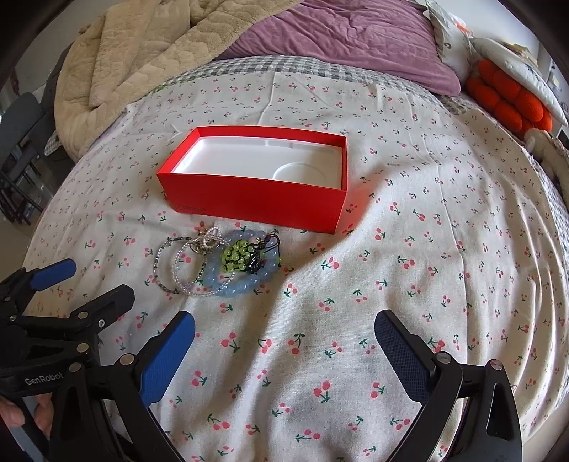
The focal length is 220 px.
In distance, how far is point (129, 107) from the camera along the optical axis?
15.03 inches

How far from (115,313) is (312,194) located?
167 millimetres

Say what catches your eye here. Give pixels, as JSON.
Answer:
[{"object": "clear-beaded strand", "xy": [185, 274]}, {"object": "pale blue bead bracelet", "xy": [245, 283]}]

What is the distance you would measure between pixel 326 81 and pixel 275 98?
0.372ft

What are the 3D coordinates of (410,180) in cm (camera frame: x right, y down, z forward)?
(16.0, -8.9, 23.7)

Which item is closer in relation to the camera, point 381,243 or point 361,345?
point 361,345

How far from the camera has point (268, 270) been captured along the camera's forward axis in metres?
0.200

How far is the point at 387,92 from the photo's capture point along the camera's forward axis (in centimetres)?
32.9

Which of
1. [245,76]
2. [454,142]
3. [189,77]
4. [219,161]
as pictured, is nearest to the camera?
[219,161]

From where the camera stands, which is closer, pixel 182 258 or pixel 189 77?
pixel 182 258

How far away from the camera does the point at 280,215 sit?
202mm

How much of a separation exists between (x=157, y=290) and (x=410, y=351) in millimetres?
208

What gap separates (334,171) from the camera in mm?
201

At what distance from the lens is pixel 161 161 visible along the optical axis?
0.858 feet

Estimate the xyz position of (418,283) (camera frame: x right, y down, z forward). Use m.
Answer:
(0.128, 0.032, 0.182)

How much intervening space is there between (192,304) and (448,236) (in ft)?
0.942

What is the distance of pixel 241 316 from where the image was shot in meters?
0.175

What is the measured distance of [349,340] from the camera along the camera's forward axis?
160mm
